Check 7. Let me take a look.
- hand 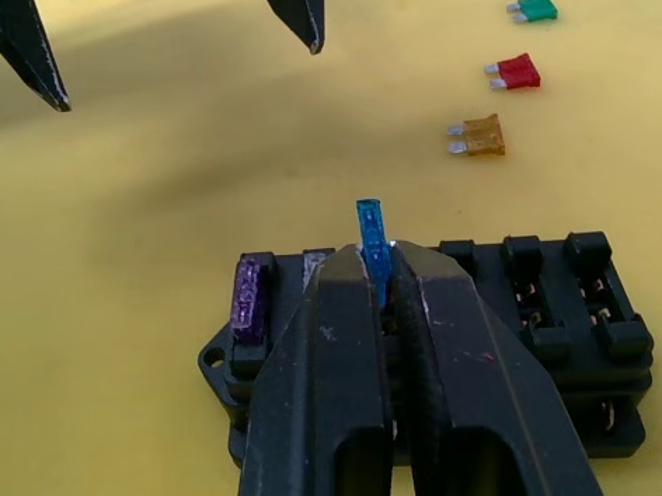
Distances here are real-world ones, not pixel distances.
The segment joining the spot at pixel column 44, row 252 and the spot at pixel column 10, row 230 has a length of 20 mm.
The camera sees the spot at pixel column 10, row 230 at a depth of 191 mm.
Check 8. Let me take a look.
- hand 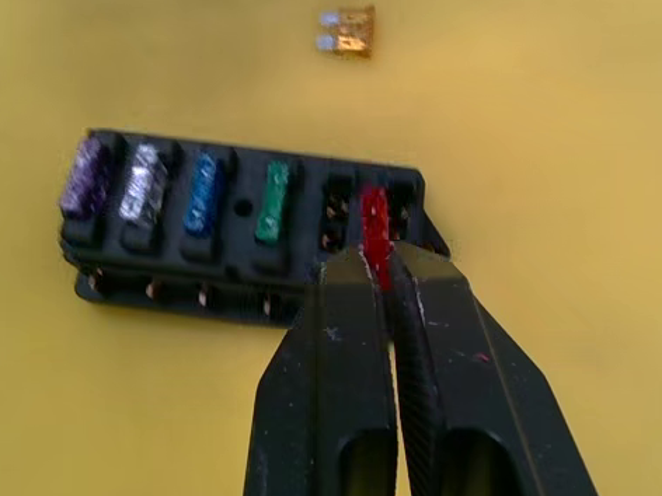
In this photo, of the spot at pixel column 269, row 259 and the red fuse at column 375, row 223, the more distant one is the spot at pixel column 269, row 259.
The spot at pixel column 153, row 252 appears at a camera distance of 136 mm.
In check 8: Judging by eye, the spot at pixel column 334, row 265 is 87 mm from the camera.
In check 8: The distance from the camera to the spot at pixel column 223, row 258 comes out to 136 mm.
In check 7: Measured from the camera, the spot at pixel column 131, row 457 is 138 mm away.
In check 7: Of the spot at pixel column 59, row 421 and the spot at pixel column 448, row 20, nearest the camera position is the spot at pixel column 59, row 421.
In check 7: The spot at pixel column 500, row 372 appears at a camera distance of 65 mm.
